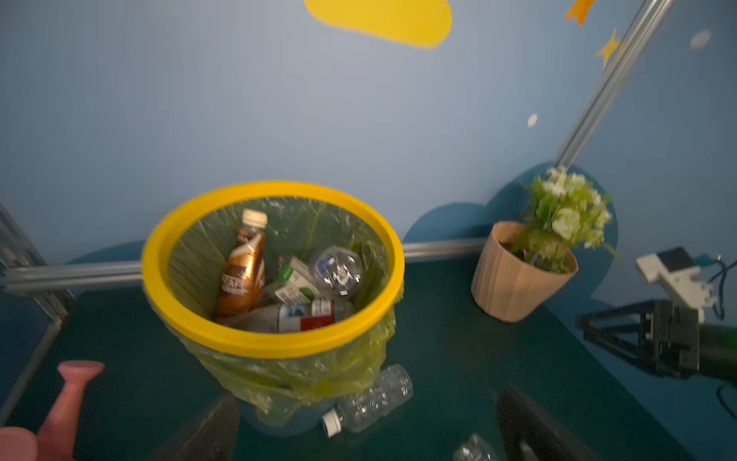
How far does the hand need to go straight ahead to be even with the brown bottle at [244, 272]? ~220 millimeters
Would the bin at [282, 372] remain out ahead of the end effector after it moves 70 millimeters forward? Reply YES or NO. YES
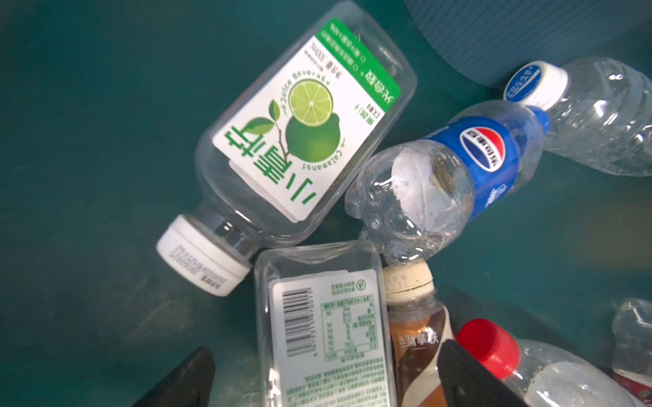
How far does the hand need to go straight ahead to be even with the blue-labelled bottle at [431, 181]? ~48 millimeters
Would the brown bottle at [417, 315] remain out ahead of the end effector after it moves 83 millimeters forward? Reply YES or NO. NO
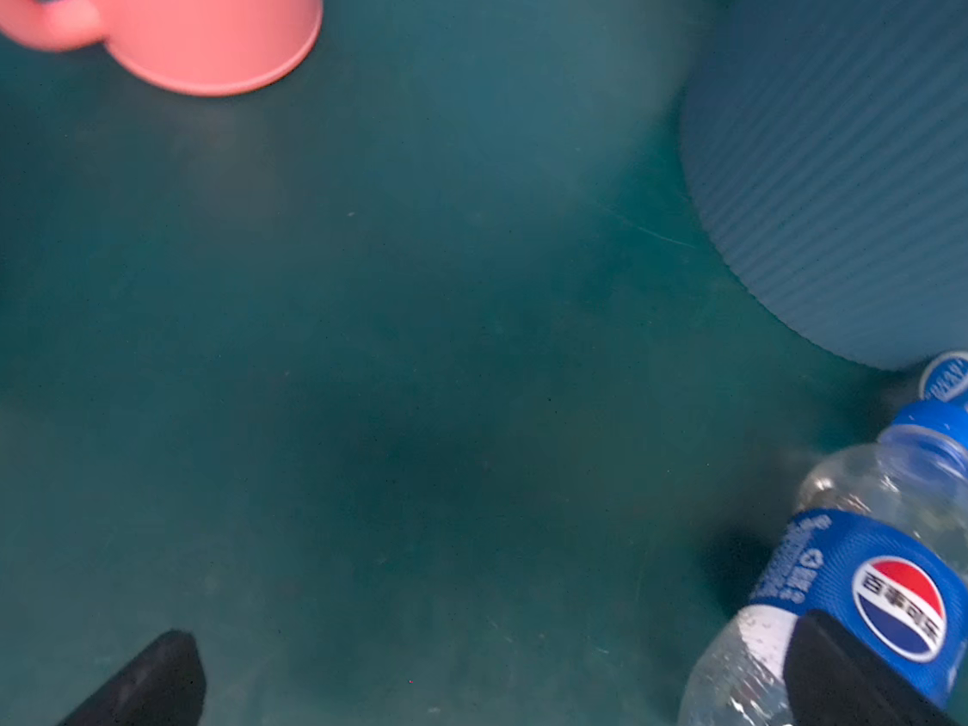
How far does the hand need to go straight ahead to be even with the blue-labelled bottle at [888, 553]? ~64 millimeters
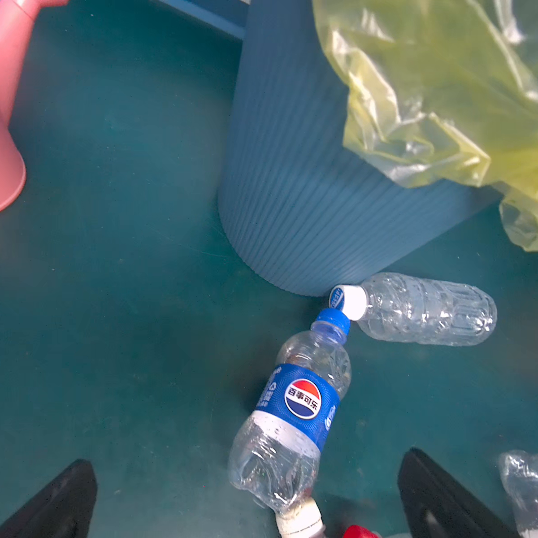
How far does the hand need to go straight ahead to be even with the blue-labelled bottle at [279, 440]? ~77 millimeters
